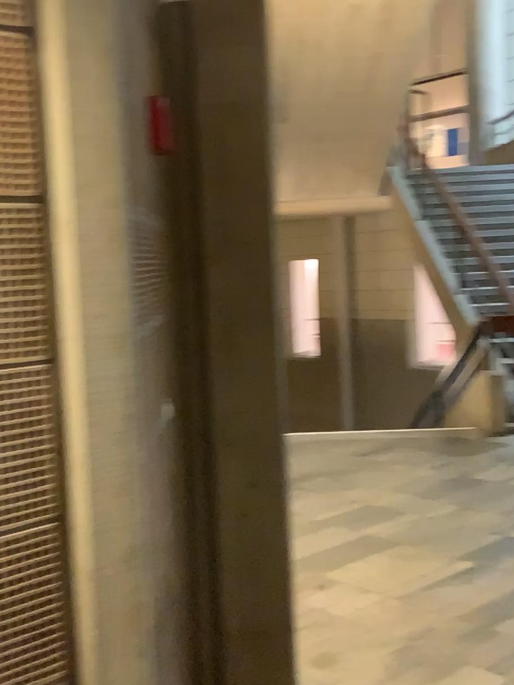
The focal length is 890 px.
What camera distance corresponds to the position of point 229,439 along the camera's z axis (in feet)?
8.49

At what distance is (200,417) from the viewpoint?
261 cm

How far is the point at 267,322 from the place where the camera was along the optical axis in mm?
2579

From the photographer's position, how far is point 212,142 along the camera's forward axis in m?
2.51

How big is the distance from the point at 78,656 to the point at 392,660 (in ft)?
6.79

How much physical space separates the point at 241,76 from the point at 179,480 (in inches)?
46.8

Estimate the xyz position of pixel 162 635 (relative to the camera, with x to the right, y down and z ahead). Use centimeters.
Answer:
(-22, 68, 207)

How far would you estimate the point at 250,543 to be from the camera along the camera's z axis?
2.62 m

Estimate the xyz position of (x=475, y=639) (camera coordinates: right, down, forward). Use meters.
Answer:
(0.82, 1.11, 3.40)

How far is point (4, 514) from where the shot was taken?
52.8 inches

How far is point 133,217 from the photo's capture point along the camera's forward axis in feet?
7.22

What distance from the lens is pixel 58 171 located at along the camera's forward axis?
1.36m

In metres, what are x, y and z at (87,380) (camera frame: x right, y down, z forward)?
(-0.27, 0.06, 1.40)

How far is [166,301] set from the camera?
2583 mm
